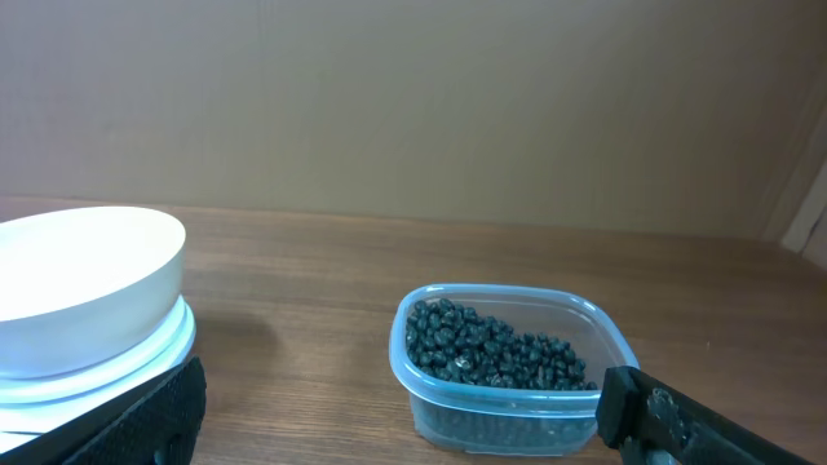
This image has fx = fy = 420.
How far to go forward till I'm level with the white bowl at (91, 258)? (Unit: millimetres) 250 mm
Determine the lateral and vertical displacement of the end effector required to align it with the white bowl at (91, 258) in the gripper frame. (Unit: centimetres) left 28.4 cm; down 10.3 cm
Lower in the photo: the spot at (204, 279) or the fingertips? the fingertips
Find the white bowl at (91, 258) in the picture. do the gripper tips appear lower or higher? lower
